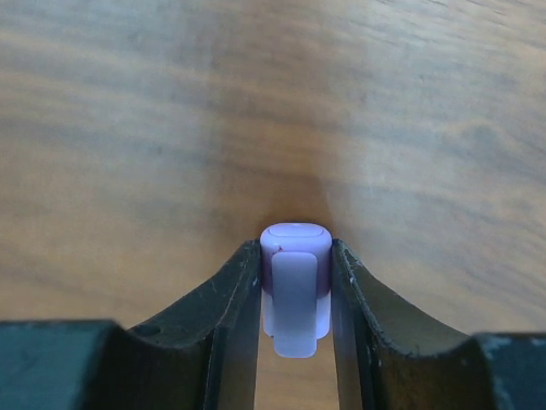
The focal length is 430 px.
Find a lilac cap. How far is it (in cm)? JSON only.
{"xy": [295, 247], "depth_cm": 13.3}
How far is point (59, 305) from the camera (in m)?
0.165
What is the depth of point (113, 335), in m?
0.038
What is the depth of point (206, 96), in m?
0.136
